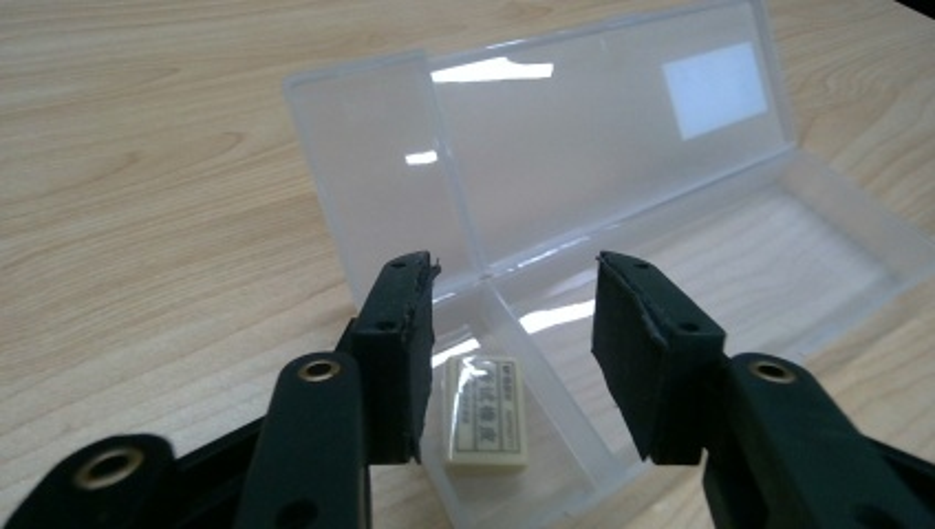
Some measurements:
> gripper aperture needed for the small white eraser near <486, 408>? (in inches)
I'd estimate 0.9 inches.
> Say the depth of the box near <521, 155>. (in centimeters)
Maybe 16.5 centimeters.
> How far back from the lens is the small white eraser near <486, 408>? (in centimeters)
The depth is 14.3 centimeters.
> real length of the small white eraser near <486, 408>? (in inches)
1.3 inches end to end.
